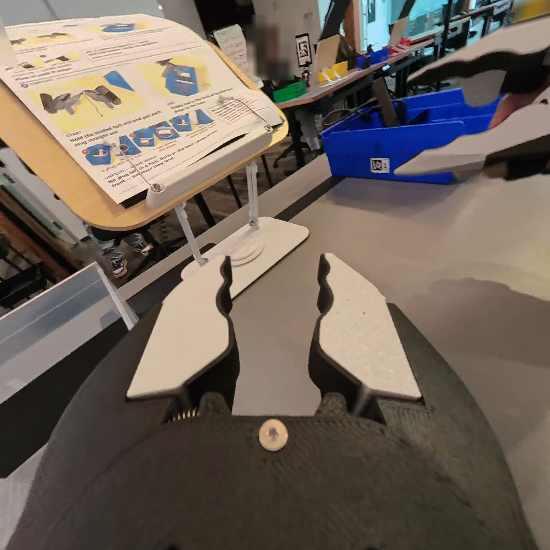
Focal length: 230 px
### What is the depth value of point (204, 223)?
From the lens, point (204, 223) is about 2.485 metres away.

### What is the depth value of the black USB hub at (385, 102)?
From the lens, the black USB hub at (385, 102) is about 0.520 metres away.

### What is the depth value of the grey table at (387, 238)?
From the lens, the grey table at (387, 238) is about 0.358 metres away.

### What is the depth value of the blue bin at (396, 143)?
From the lens, the blue bin at (396, 143) is about 0.426 metres away.

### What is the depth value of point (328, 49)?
From the lens, point (328, 49) is about 2.141 metres away.

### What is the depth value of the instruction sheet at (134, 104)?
From the lens, the instruction sheet at (134, 104) is about 0.302 metres away.

